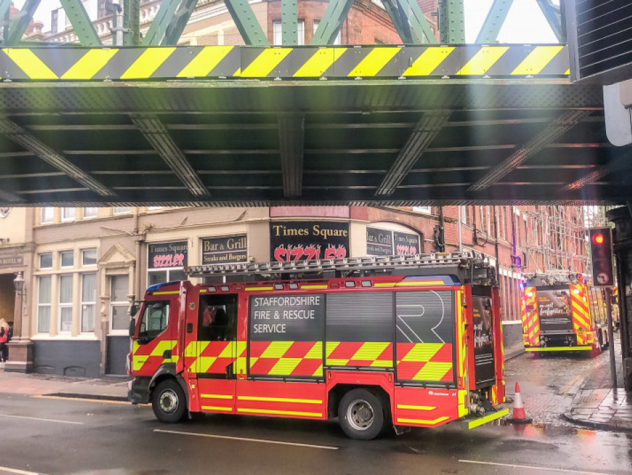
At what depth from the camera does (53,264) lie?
76.8 feet

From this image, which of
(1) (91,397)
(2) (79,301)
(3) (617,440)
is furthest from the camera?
(2) (79,301)

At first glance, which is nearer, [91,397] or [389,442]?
[389,442]

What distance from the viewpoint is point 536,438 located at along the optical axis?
33.9 feet

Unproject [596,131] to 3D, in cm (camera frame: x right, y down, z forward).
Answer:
(379, -143, 889)

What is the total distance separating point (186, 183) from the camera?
11.8 m

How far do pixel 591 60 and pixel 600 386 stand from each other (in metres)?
13.8

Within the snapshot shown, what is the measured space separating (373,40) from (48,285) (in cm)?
1430

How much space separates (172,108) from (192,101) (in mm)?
324

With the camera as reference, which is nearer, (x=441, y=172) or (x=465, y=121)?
(x=465, y=121)

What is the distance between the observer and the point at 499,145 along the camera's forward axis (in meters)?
9.68

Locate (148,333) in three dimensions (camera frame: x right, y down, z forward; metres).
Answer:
(-3.24, 1.86, 12.74)

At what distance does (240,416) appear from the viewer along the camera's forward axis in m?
13.2

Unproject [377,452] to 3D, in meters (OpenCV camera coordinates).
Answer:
(0.87, 3.03, 9.30)

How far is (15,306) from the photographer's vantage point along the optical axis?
79.7 feet

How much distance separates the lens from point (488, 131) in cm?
901

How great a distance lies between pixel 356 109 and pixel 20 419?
993 centimetres

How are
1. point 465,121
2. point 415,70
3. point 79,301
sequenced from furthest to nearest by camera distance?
point 79,301 > point 465,121 > point 415,70

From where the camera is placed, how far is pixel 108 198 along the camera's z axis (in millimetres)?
13268

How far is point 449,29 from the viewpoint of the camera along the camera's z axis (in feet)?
21.2

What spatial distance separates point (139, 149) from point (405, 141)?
12.7 feet

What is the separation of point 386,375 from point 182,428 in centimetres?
392

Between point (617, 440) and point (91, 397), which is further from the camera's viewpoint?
point (91, 397)
